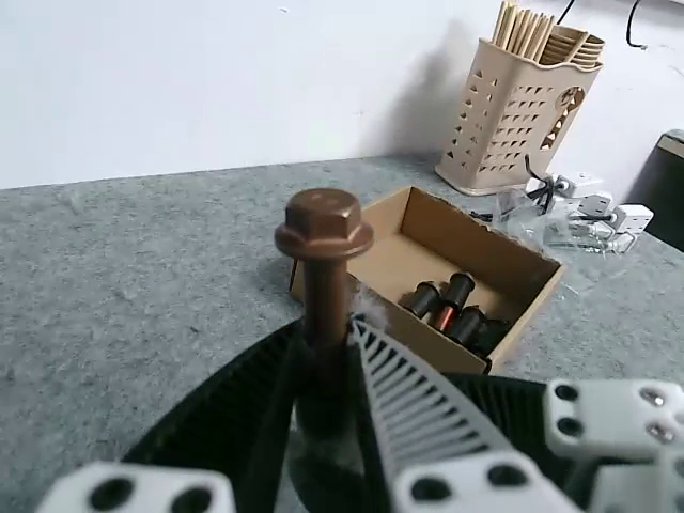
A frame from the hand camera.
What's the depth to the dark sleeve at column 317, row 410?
0.124 m
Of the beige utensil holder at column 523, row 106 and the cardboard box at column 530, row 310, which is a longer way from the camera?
the beige utensil holder
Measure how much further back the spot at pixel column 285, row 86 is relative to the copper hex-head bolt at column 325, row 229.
0.374 m
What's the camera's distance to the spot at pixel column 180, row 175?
0.447 m
